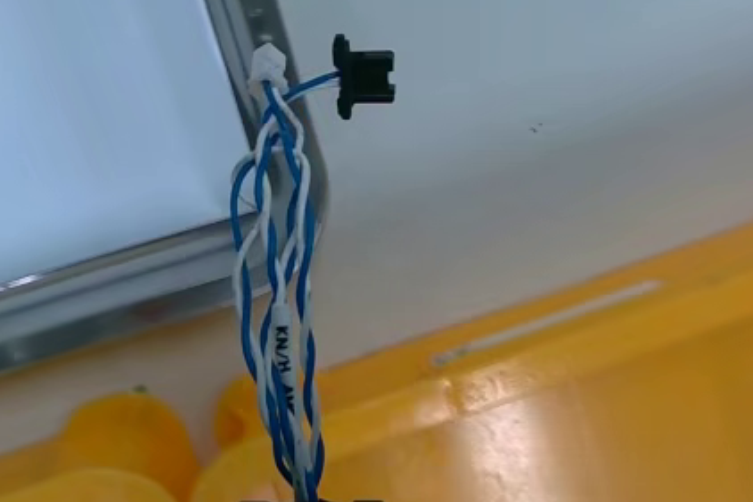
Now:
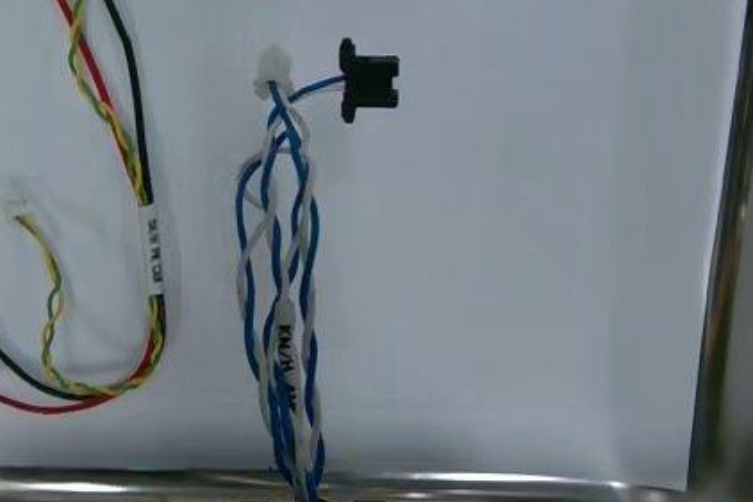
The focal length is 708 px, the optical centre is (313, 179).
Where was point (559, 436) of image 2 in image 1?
[175, 199]
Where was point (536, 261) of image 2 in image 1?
[106, 72]
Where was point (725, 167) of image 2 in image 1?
out of view
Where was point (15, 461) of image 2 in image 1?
out of view
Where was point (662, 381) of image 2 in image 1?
[225, 135]
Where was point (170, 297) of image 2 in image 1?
out of view
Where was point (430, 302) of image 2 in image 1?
[48, 121]
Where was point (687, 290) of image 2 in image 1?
[212, 65]
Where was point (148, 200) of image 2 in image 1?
out of view
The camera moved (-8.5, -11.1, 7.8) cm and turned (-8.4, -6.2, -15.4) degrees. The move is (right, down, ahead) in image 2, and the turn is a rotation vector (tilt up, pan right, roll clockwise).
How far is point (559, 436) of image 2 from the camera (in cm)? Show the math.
Same point in image 1: (175, 199)
Lens distortion: small
Corrected for the turn = (175, 199) rotated by (8.4, 6.2, 15.4) degrees = (265, 69)
Shift in y = 69 - 436 = -367 px
Pixels from centre = 69 - 179 = -110 px
Depth = (focal length · move down - pixels from centre · move ahead) / shift = (708 · (-11.1) - (-110) · 7.8) / (-367) = (-7858.8 - (-858)) / (-367) = -7000.8 / (-367) = 19.1 cm
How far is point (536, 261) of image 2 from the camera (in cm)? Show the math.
Same point in image 1: (106, 72)
Lens distortion: small
Corrected for the turn = (106, 72) rotated by (8.4, 6.2, 15.4) degrees = (230, -75)
Shift in y = -75 - 261 = -336 px
Pixels from centre = -75 - 179 = -254 px
Depth = (focal length · move down - pixels from centre · move ahead) / shift = (708 · (-11.1) - (-254) · 7.8) / (-336) = (-7858.8 - (-1981.2)) / (-336) = -5877.6 / (-336) = 17.5 cm
